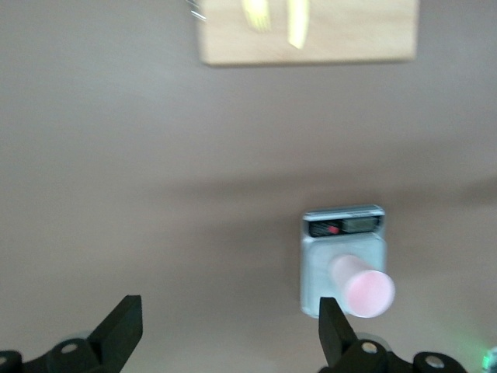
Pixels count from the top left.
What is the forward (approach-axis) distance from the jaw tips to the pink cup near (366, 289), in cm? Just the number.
26.8
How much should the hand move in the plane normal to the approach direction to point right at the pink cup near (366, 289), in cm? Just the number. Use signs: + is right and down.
+18.0, +10.8
